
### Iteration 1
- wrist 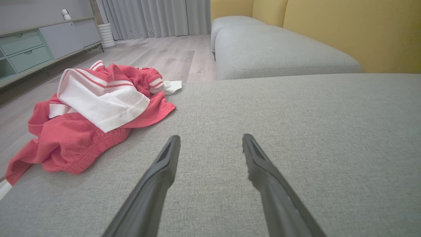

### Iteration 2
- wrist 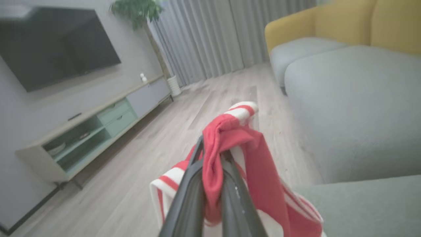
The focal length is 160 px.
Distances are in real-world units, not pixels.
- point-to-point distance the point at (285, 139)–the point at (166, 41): 3462 mm.
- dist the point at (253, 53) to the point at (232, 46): 457 mm.
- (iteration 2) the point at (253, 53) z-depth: 3309 mm.
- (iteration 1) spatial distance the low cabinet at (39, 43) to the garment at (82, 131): 2195 mm.
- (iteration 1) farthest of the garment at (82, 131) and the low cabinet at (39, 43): The low cabinet.
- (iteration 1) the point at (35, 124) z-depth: 246 mm.
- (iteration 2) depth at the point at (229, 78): 3123 mm.
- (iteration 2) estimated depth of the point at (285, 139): 1058 mm.
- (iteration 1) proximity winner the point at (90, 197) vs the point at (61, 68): The point at (90, 197).
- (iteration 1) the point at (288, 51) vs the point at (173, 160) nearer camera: The point at (173, 160).
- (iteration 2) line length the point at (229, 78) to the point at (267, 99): 1593 mm.
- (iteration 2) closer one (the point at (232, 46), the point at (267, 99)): The point at (267, 99).
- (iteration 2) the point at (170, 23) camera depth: 3311 mm.
